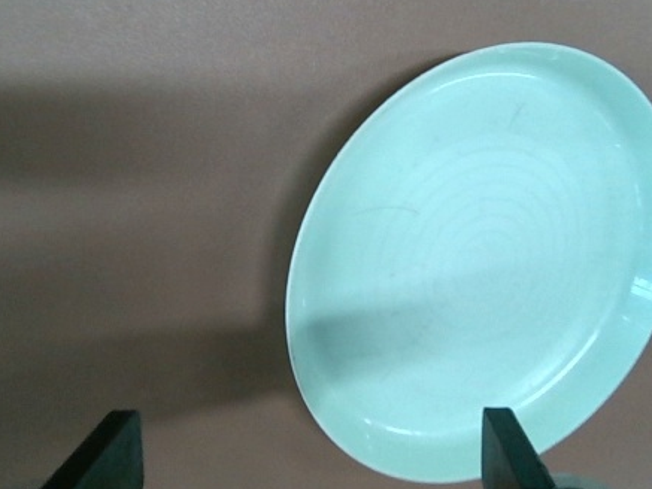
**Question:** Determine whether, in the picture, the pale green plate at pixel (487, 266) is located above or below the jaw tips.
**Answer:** above

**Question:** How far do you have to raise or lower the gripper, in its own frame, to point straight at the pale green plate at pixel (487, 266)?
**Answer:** up 2.8 centimeters

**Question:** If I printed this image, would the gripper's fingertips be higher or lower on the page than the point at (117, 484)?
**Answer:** higher

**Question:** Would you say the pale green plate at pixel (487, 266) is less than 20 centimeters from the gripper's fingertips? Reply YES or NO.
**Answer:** YES

